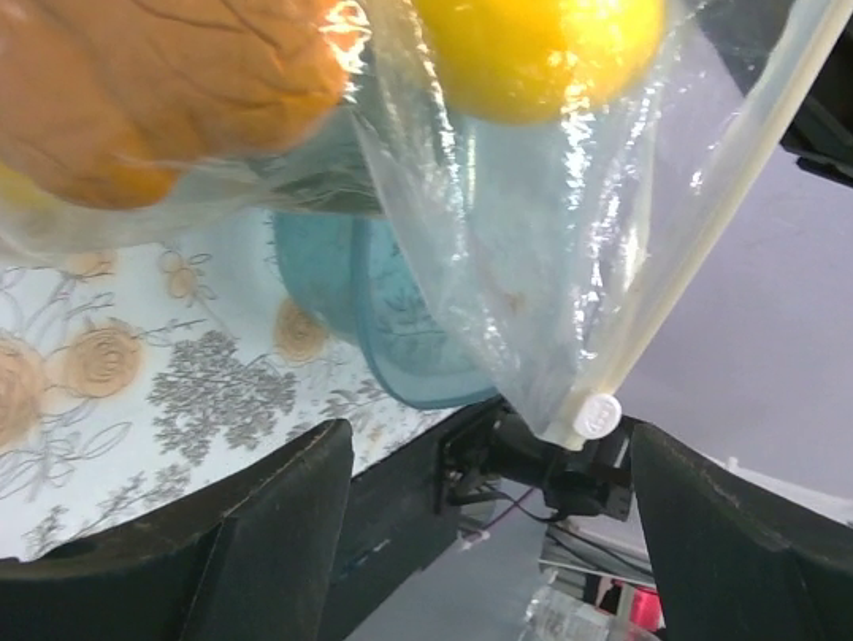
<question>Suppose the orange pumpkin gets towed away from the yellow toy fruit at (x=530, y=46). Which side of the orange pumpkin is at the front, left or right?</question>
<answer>Left</answer>
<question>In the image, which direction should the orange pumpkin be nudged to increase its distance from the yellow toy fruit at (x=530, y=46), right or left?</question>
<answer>Left</answer>
